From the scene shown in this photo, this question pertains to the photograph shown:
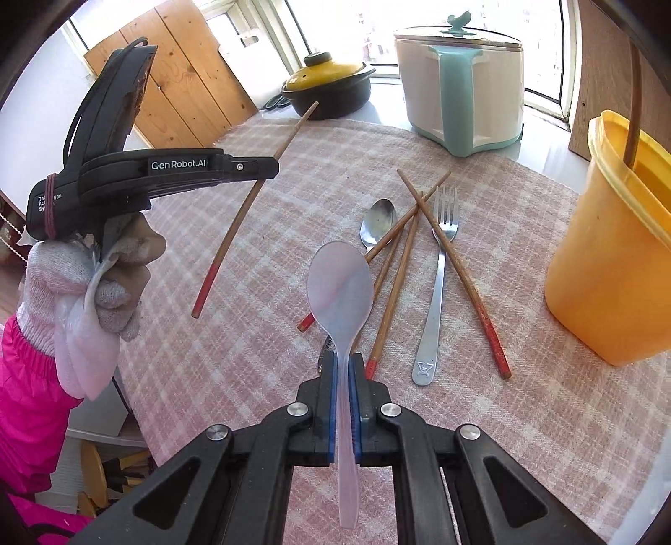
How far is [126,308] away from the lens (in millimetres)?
123

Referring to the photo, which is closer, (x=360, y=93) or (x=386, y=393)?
(x=386, y=393)

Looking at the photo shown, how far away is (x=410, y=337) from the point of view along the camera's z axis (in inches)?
7.38

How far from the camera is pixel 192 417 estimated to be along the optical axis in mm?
208

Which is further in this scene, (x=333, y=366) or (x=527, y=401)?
(x=527, y=401)

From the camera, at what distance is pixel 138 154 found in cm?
8.0

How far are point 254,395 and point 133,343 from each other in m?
0.244

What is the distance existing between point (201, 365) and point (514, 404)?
28.2cm

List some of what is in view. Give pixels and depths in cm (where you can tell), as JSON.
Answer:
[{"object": "metal fork", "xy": [438, 285], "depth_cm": 19.4}, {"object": "metal spoon", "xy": [378, 222], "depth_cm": 23.8}, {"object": "translucent plastic spoon", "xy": [341, 285], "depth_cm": 12.9}, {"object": "yellow cup", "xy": [612, 268]}]

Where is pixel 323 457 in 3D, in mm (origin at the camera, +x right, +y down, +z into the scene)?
(-4, 50, 66)

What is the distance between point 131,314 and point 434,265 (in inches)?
9.19

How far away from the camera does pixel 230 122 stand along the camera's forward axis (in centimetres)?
50.6

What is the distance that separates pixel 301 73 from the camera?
0.324 m

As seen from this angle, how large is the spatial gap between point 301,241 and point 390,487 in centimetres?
23.8

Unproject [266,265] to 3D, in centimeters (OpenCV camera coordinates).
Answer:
(-7.5, -2.7, 26.2)

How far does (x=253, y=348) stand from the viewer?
0.732ft

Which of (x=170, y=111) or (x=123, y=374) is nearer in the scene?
(x=123, y=374)

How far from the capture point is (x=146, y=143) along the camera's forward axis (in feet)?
1.277
